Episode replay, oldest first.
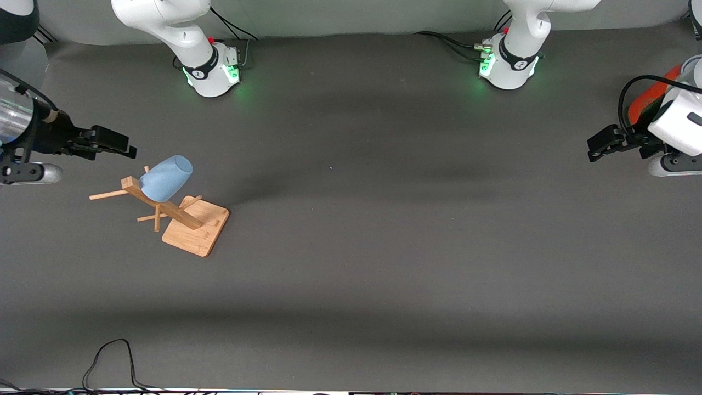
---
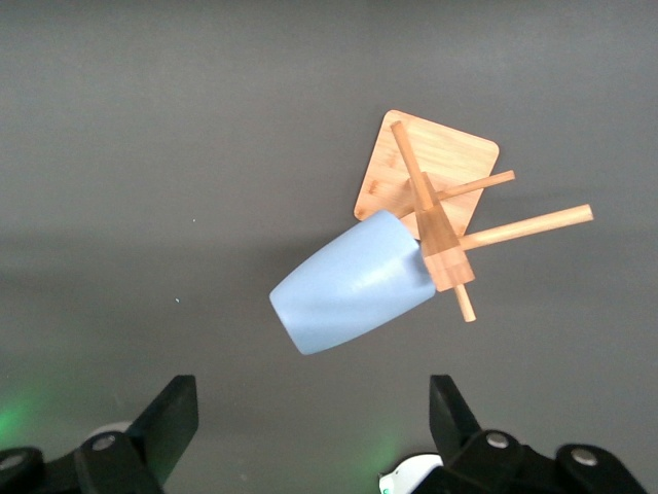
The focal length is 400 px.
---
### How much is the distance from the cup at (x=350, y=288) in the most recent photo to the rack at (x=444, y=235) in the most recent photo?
3 in

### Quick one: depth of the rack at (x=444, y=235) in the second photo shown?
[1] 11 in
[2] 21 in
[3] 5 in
[1]

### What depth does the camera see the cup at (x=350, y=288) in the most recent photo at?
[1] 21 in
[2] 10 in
[2]

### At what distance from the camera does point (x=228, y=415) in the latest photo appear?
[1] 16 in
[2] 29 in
[2]

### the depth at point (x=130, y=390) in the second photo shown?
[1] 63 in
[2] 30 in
[2]

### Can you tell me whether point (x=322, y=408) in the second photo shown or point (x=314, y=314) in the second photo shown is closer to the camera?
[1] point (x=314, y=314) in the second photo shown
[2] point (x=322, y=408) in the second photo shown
[1]

